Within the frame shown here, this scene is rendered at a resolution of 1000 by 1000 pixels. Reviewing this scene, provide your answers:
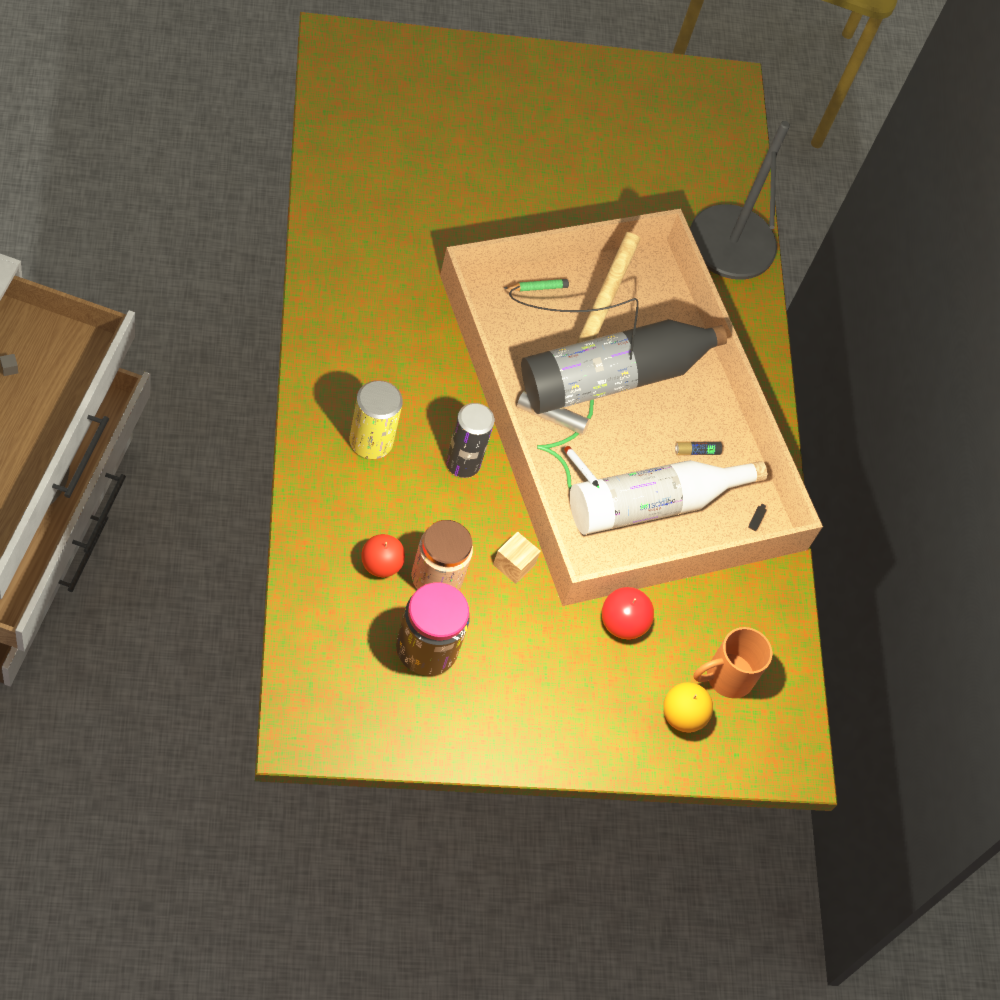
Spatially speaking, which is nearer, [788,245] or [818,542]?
[818,542]

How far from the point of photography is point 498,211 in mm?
3070

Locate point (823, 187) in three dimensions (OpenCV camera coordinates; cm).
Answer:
(75.6, -73.1, 439.6)

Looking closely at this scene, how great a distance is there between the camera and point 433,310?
295.1 centimetres

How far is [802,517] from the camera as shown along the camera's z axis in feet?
9.26

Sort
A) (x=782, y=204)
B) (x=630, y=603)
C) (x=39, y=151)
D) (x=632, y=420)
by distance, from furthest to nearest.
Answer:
(x=782, y=204) > (x=39, y=151) > (x=632, y=420) > (x=630, y=603)

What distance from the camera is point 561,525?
9.169ft

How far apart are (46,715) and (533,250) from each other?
4.176ft

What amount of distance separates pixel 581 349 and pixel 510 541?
1.030ft

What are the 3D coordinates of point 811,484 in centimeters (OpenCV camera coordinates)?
(62.2, -3.1, 375.6)

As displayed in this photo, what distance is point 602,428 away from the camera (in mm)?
2892

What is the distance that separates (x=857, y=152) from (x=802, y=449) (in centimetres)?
99.2

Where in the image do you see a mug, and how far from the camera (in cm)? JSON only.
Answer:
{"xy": [737, 663], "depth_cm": 272.9}

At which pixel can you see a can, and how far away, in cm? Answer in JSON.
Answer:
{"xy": [375, 419], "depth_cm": 269.9}

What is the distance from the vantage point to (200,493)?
3.73 m

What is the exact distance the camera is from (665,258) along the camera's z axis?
307.6cm

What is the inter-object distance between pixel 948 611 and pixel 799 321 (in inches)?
41.84

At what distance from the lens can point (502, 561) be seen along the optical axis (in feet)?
8.92

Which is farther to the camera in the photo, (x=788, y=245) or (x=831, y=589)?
(x=788, y=245)
